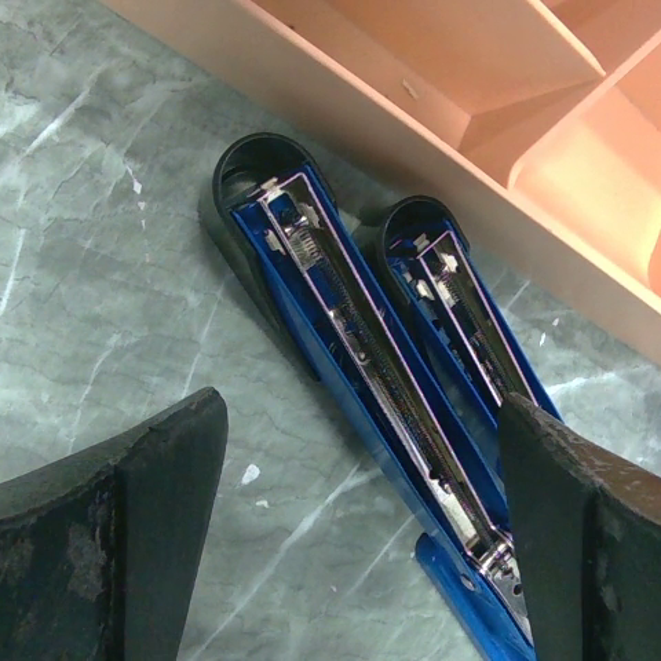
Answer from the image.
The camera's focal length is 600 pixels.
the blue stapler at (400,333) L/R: right
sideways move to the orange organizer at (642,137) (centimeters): 9 right
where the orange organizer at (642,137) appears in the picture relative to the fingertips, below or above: above
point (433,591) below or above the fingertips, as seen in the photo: below
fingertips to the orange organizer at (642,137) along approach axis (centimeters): 10
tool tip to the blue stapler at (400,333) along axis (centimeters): 2
